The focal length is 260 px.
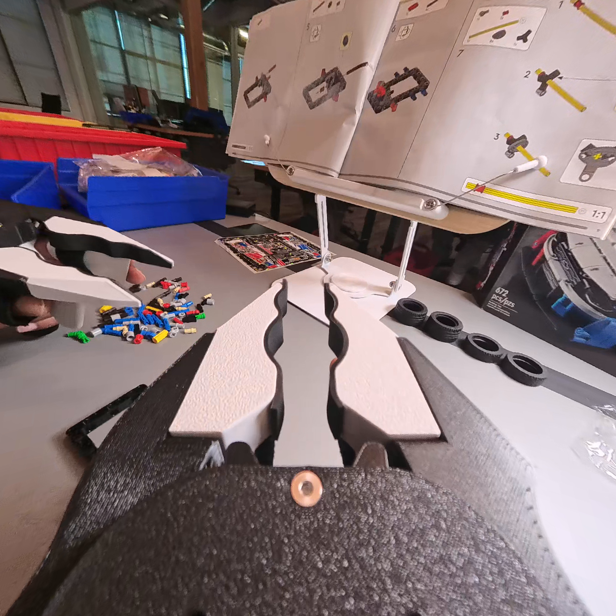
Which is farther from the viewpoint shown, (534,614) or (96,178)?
(96,178)

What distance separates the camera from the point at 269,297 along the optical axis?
0.381 ft

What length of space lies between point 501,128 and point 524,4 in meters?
0.099

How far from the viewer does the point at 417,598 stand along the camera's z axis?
3.8 cm

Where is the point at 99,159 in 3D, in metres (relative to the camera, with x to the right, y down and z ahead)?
(-0.469, -0.335, 0.583)

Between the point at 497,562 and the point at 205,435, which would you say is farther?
the point at 205,435

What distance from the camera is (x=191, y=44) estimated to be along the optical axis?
3443 millimetres

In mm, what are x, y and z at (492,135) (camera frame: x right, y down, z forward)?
(171, -160, 240)

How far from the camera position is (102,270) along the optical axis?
244mm

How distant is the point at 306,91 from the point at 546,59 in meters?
0.249

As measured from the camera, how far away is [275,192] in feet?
8.030

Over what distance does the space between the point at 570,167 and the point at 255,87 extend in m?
0.417

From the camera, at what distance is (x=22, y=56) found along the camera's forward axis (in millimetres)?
4852

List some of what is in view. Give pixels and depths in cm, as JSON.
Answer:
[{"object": "instruction booklet", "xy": [400, 100], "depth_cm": 27.5}, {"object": "black beam", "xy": [106, 413], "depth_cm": 19.9}]

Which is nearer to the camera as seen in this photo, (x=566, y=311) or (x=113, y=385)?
(x=113, y=385)

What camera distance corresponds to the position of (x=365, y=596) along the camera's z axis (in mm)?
38

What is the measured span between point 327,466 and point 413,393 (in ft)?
0.511

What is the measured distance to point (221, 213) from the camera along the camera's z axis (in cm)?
65.7
